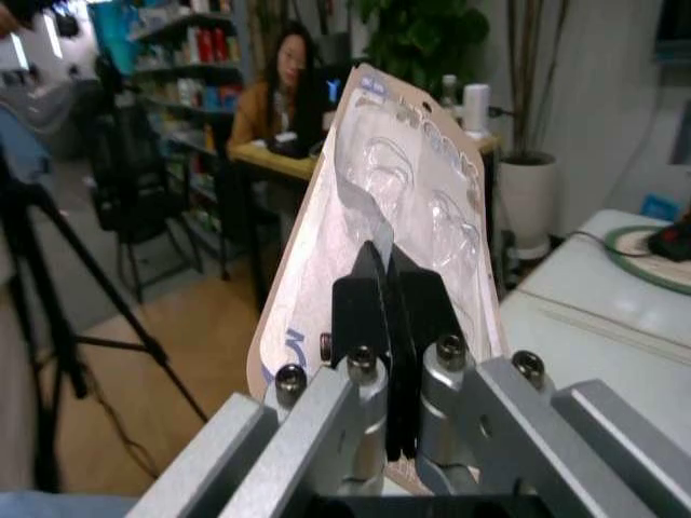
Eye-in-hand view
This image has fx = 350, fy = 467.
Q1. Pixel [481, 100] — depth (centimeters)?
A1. 140.2 centimeters

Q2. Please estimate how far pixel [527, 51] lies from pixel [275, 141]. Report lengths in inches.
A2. 61.0 inches

